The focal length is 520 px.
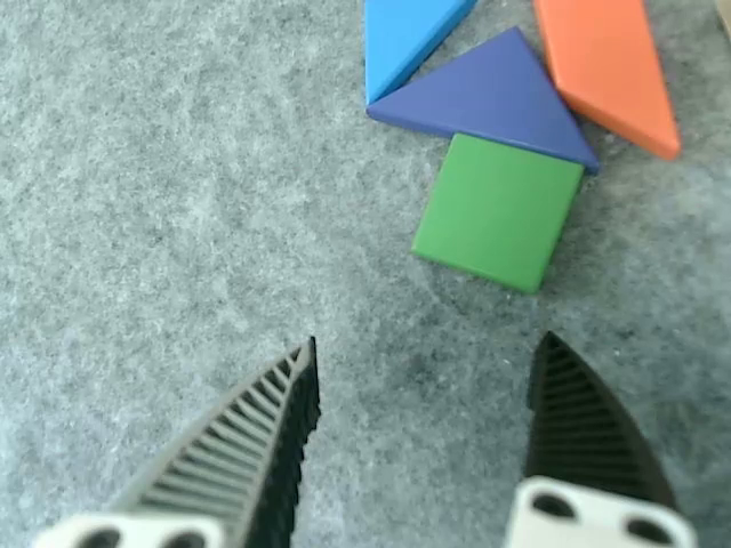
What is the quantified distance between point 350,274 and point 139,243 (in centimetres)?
6.7

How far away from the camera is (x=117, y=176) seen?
0.17m

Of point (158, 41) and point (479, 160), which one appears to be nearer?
point (479, 160)

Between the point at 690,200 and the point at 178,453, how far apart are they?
0.12 m

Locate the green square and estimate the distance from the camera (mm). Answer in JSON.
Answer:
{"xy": [497, 210], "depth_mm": 123}

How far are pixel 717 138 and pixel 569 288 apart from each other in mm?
57

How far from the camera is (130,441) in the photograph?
0.499 feet

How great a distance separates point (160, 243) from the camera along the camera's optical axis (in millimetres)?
159

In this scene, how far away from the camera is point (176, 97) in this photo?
0.17m

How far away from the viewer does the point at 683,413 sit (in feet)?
0.39

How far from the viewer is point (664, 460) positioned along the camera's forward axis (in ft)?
0.39

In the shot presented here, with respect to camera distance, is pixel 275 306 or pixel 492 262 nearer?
pixel 492 262

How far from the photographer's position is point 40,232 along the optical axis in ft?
0.55

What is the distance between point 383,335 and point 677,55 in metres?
0.11

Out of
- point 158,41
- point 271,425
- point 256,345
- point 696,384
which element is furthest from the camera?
point 158,41

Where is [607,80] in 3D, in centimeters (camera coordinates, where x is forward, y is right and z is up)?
(11.9, 5.8, 4.3)

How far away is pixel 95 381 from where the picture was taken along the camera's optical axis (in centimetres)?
15.6

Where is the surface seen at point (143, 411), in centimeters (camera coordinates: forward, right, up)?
(15.2, -6.1, -4.2)
